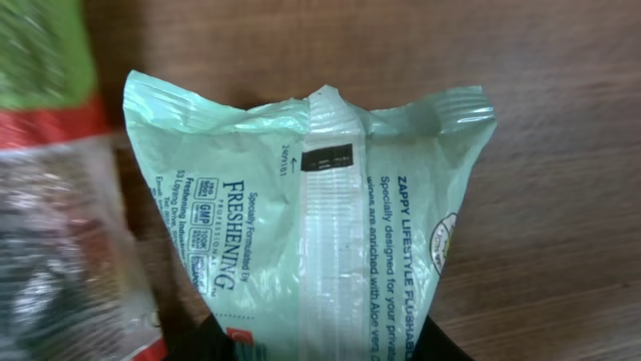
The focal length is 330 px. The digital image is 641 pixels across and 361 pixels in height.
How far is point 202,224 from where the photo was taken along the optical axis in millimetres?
67

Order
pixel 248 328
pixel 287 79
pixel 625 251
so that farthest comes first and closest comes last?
pixel 625 251 → pixel 287 79 → pixel 248 328

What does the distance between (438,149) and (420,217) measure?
0.018m

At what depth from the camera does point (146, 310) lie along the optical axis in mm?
97

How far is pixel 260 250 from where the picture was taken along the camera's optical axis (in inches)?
2.52

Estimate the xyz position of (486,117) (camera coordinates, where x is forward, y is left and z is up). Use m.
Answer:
(0.084, -0.043, 0.017)

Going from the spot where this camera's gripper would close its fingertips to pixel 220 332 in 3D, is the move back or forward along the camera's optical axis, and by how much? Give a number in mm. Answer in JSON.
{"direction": "back", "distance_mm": 32}

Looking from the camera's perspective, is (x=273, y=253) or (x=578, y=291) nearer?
(x=273, y=253)

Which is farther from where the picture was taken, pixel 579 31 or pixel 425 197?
pixel 579 31

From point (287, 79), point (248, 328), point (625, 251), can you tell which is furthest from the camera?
point (625, 251)

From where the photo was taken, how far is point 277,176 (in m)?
0.070

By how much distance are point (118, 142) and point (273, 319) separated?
72 mm

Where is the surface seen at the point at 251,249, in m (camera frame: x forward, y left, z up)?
(0.064, 0.014, -0.013)

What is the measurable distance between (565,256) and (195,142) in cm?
14.9

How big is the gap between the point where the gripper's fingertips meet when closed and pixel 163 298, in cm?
5.4

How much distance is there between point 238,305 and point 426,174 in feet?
0.149

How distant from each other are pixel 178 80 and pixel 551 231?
14.7 centimetres

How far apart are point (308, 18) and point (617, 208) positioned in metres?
0.144

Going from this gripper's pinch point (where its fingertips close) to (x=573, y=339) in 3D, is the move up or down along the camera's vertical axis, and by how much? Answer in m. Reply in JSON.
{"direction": "down", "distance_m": 0.038}

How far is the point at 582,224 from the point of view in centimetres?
13.1

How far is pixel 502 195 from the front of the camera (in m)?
0.121

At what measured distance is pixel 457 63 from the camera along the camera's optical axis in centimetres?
10.7

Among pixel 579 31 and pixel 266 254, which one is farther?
pixel 579 31

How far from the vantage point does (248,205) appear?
0.068 metres

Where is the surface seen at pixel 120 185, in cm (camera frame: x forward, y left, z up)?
(9.8, 6.1, -0.1)

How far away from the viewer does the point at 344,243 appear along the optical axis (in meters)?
0.062

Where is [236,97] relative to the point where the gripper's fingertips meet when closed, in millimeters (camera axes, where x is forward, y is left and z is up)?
(3, 24, 59)
